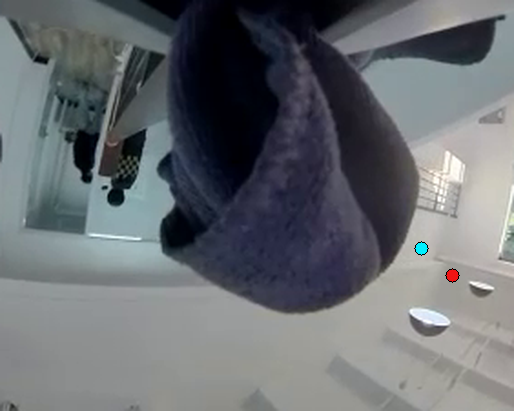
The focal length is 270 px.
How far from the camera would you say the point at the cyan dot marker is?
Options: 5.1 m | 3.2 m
5.1 m

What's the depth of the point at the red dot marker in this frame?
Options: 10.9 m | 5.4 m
5.4 m

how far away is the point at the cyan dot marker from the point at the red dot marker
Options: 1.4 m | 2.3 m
1.4 m

